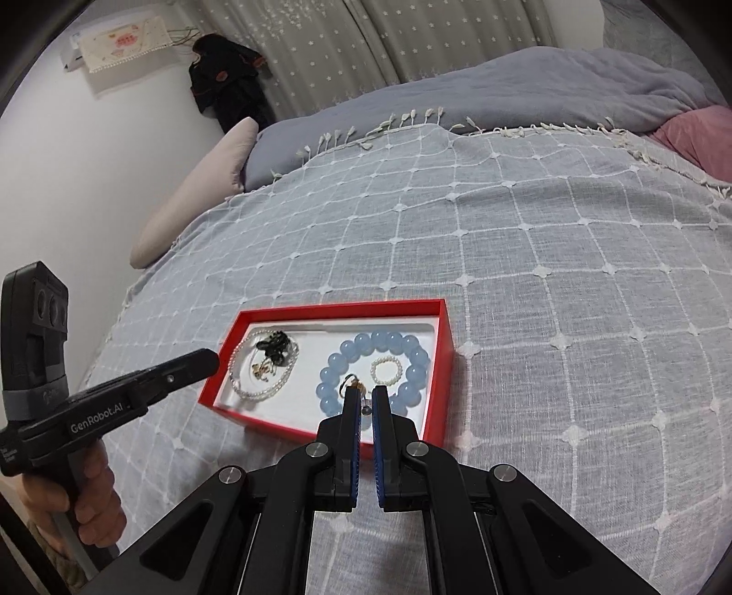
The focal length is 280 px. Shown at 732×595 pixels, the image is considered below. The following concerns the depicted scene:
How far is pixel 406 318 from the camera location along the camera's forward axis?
0.18 meters

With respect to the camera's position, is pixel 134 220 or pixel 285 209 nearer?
pixel 285 209

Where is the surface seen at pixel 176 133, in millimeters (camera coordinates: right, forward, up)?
(-1329, 1293, 1312)

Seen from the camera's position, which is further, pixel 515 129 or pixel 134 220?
pixel 134 220

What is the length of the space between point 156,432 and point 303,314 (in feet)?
0.91

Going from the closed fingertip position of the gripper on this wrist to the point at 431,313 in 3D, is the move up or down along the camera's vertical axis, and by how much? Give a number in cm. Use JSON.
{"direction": "up", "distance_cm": 4.2}

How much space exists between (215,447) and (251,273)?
0.26 meters

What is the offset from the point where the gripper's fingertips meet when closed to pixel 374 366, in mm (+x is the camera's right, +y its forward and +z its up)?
(3, 45, 9)

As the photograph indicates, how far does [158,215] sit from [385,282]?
0.96 metres

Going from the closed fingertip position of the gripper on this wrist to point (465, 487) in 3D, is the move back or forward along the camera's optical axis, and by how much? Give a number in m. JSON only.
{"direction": "back", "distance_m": 0.064}

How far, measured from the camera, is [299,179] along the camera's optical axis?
0.59 meters

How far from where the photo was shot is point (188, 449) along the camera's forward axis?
0.23 m

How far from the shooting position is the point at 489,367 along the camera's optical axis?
0.602 feet

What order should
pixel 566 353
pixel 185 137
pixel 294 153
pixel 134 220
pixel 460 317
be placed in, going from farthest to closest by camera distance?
pixel 185 137 > pixel 134 220 > pixel 294 153 > pixel 460 317 > pixel 566 353

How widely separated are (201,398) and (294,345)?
89 millimetres

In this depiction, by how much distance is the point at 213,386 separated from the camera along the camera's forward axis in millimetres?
202

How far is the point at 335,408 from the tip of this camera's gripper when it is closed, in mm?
44

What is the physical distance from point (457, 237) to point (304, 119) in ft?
2.79

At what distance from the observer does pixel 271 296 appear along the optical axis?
332mm

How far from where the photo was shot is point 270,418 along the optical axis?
0.18m

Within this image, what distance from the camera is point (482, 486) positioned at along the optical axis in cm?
6.5

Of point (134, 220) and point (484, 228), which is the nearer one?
point (484, 228)

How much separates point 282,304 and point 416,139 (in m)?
0.43

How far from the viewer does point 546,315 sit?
18.6 cm

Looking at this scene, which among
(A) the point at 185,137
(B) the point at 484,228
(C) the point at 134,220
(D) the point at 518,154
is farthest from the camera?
(A) the point at 185,137

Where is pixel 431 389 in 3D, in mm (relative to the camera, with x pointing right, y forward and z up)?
(32, 137, -34)

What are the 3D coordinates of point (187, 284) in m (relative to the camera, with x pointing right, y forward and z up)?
(-0.368, 0.490, 0.077)
